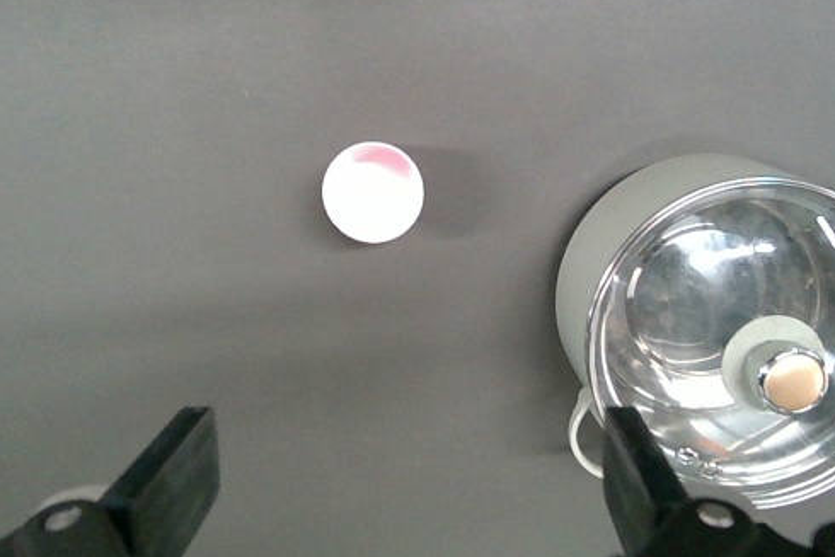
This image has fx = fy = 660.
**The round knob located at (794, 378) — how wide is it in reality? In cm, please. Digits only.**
4.5

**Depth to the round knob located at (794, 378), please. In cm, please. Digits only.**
41.6

